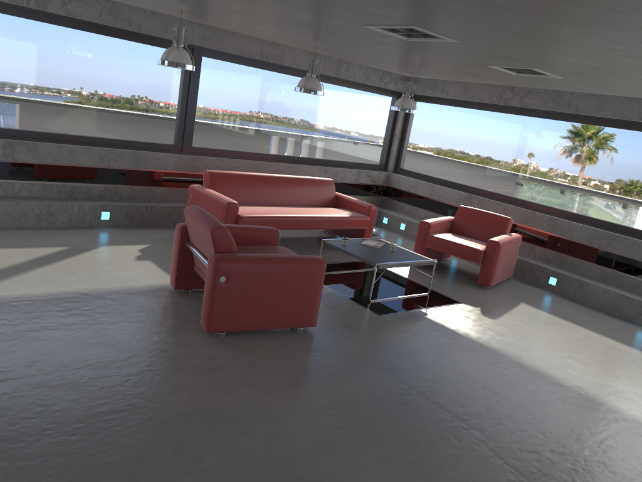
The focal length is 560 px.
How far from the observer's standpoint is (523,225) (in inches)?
336

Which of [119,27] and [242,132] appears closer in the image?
[119,27]

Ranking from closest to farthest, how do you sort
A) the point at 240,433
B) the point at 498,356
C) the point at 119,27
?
the point at 240,433 → the point at 498,356 → the point at 119,27

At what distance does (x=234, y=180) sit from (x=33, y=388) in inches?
179

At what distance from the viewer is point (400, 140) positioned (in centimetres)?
1054

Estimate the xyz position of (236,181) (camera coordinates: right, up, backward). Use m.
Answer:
(-1.15, 0.82, -7.60)

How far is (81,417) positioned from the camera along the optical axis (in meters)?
3.19

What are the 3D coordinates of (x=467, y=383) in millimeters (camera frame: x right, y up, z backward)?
(1178, -1148, -4473)

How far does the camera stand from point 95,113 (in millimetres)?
7119

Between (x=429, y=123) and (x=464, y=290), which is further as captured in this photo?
(x=429, y=123)

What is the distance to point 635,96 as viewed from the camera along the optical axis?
620 centimetres

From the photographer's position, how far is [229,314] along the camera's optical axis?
451 cm

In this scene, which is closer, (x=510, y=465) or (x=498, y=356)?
(x=510, y=465)

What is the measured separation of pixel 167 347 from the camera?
4.21 metres

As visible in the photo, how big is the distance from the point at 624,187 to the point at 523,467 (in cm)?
547

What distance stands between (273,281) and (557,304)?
438cm

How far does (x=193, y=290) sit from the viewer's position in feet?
18.0

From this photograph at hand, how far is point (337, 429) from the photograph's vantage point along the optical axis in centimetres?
351

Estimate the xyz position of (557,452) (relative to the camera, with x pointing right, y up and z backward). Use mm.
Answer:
(1571, -1405, -3691)

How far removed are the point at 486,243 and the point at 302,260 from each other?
3.43m

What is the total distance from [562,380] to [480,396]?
3.43 ft

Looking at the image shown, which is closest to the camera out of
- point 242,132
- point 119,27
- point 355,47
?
point 355,47

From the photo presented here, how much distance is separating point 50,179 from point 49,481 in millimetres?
5043
